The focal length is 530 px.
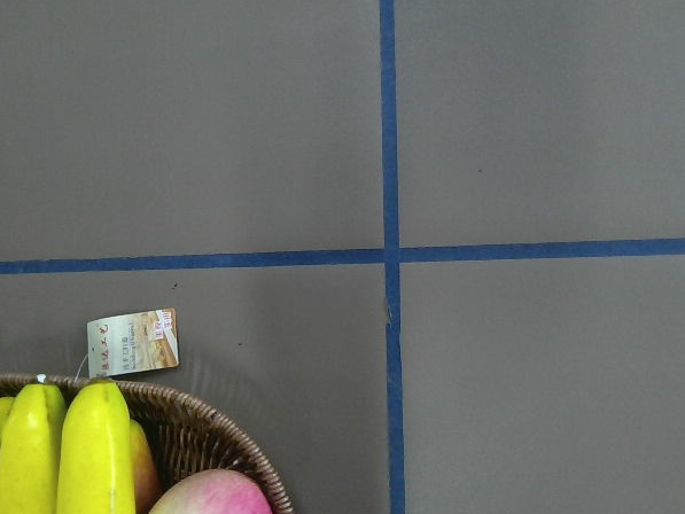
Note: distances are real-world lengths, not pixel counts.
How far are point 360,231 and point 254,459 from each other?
162mm

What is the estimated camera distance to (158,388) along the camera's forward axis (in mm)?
339

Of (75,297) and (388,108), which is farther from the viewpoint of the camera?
(75,297)

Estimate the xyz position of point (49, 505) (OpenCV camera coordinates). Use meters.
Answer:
(-0.167, 0.142, 0.301)

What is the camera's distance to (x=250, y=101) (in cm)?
38.2

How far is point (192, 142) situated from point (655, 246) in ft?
1.052

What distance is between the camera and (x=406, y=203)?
359 millimetres

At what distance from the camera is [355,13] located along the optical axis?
14.61 inches

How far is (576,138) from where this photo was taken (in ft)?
1.121

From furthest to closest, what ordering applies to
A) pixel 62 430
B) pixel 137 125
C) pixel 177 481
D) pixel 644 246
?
1. pixel 137 125
2. pixel 177 481
3. pixel 644 246
4. pixel 62 430

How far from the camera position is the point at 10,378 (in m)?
0.356

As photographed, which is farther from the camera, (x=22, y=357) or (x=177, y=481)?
(x=22, y=357)

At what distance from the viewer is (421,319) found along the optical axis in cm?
35.5

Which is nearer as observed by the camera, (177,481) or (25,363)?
(177,481)

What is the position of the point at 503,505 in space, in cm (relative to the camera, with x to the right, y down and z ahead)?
(10.4, 16.1, 34.2)

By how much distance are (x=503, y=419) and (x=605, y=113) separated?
20.8 centimetres

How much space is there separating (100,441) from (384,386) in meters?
0.177

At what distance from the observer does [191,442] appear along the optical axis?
1.206ft

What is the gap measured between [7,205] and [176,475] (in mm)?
246

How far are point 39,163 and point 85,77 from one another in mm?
76

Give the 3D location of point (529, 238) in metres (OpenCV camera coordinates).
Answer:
(0.121, -0.012, 0.345)

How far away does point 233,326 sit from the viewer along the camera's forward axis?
1.239ft

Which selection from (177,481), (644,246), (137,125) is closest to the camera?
(644,246)
